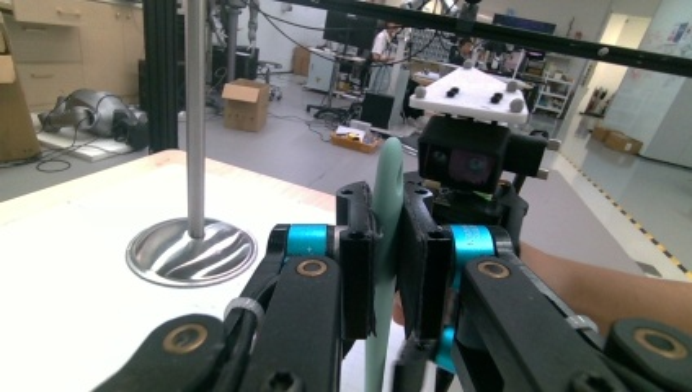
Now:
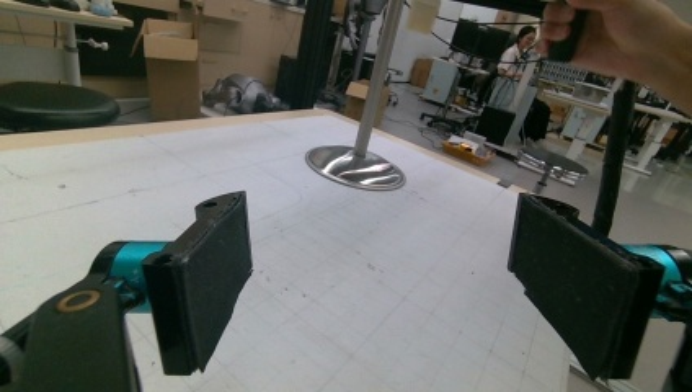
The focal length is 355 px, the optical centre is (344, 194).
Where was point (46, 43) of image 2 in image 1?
out of view
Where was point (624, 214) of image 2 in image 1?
hidden
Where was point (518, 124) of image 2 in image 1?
[398, 106]
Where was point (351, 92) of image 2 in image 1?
[227, 95]
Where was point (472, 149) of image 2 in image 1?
[359, 137]
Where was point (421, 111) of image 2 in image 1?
[307, 103]
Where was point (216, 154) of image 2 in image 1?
out of view
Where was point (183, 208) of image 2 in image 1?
out of view
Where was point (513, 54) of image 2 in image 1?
[384, 39]
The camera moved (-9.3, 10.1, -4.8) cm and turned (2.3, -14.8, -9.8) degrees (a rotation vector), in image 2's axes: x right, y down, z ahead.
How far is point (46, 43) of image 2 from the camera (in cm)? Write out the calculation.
In image 1: out of view, so can't triangulate
Estimated depth ≈ 161.5 cm
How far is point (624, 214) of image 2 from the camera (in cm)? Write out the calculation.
In image 1: hidden, so can't triangulate
Estimated depth ≈ 264.9 cm
